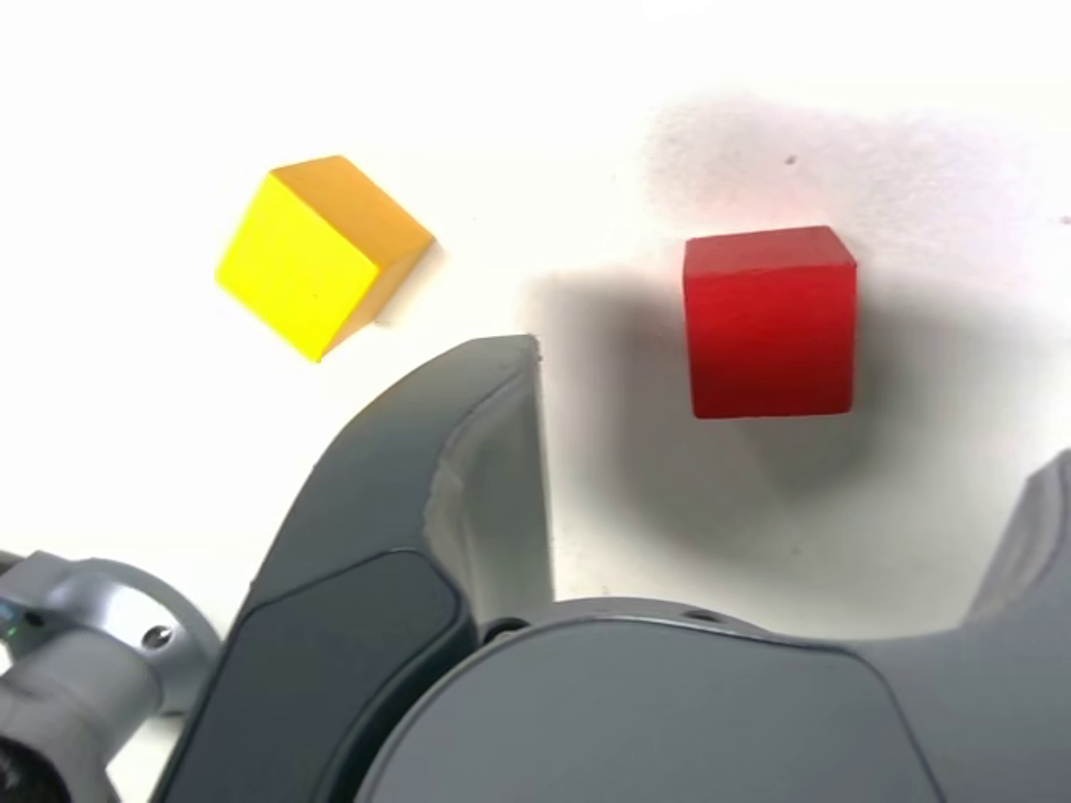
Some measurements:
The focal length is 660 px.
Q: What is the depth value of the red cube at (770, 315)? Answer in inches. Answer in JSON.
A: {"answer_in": 6.2}
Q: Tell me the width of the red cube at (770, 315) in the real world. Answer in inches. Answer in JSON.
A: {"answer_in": 1.5}
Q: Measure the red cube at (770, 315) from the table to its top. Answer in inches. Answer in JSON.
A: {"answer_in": 1.6}
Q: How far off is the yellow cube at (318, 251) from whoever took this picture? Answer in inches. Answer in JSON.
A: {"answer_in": 7.0}
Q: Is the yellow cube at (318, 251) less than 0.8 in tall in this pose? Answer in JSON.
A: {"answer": false}
